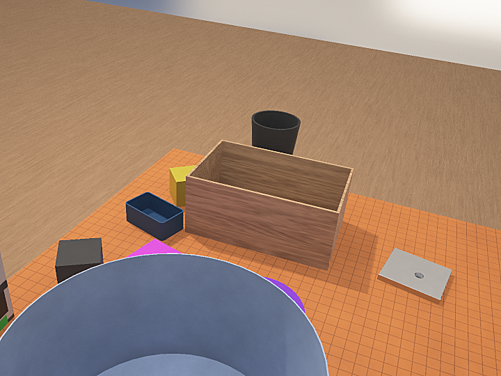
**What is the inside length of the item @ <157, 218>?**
69 millimeters

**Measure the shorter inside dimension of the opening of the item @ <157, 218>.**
39 millimeters

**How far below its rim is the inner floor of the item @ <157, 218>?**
27 millimeters

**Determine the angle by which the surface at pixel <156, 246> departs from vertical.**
90 degrees

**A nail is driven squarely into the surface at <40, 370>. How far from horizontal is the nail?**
3 degrees

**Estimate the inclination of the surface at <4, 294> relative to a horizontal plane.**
90 degrees

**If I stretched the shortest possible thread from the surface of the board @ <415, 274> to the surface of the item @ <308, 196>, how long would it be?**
61 millimeters

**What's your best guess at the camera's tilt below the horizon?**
30 degrees

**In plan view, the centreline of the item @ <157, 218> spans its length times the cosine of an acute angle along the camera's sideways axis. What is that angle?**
37 degrees

